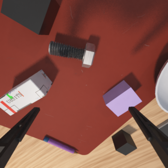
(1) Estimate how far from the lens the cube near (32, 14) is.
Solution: Approx. 102 mm
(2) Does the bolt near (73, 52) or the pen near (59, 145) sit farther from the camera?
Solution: The pen
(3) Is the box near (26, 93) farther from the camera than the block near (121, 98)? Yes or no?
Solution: No
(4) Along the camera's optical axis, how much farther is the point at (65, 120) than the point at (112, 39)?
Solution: Approx. 72 mm
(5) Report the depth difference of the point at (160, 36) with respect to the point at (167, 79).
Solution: Approx. -28 mm
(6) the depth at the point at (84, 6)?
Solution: Approx. 133 mm
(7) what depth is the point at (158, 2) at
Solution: Approx. 133 mm
